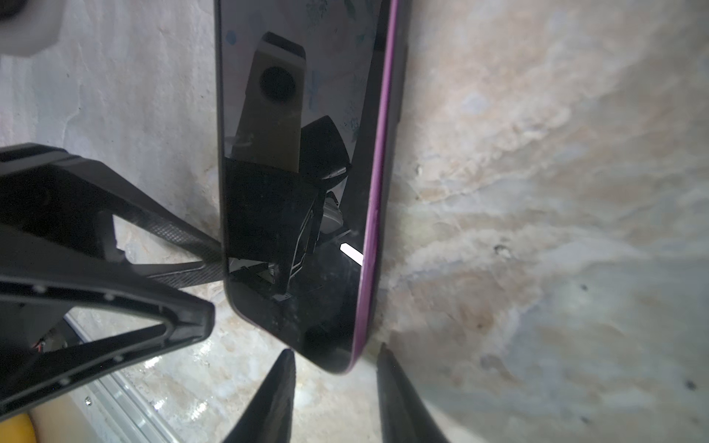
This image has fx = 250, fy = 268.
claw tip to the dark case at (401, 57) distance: 10 centimeters
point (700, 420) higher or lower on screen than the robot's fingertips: lower
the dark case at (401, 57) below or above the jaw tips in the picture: above
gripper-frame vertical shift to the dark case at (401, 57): 10 centimeters up
